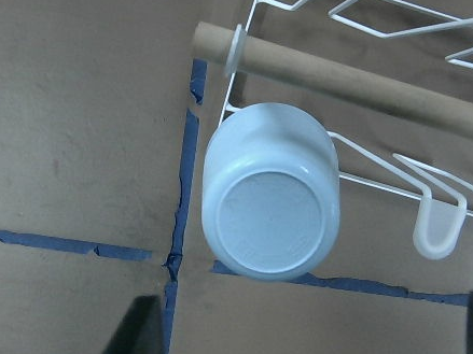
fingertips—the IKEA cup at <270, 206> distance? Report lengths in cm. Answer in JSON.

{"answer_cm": 5.1}

